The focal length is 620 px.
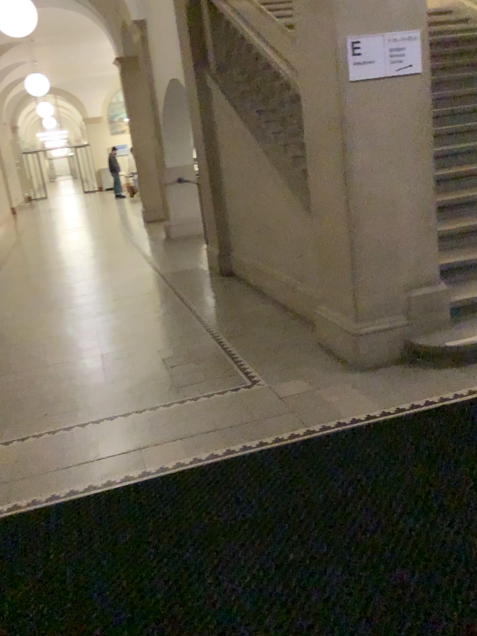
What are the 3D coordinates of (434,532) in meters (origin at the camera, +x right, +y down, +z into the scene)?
(0.67, 0.74, 2.16)

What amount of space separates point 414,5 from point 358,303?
5.27 ft

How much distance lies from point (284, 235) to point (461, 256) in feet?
4.50

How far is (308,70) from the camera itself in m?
3.35

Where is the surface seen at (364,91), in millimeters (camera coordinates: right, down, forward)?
(667, -1203, 3287)

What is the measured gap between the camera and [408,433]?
2881 millimetres

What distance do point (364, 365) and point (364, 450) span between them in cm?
94

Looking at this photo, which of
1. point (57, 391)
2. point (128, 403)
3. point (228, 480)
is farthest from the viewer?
point (57, 391)

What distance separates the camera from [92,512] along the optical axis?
8.44ft

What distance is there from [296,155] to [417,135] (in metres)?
1.25

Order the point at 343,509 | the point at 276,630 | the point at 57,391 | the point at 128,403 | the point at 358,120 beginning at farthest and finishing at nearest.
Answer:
the point at 57,391 > the point at 128,403 > the point at 358,120 > the point at 343,509 > the point at 276,630

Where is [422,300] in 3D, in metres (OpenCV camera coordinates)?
(1.09, -0.10, 3.68)

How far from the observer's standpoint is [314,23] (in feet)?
10.6

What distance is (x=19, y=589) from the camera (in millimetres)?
2181

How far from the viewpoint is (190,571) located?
215 cm

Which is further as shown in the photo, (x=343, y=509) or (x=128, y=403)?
(x=128, y=403)

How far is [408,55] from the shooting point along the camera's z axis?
10.8 feet

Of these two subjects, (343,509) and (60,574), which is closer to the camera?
(60,574)

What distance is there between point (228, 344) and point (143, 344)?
696 mm

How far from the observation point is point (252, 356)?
4171mm

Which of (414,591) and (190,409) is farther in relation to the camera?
(190,409)

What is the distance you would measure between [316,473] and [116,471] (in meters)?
0.92

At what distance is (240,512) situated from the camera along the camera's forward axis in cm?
244
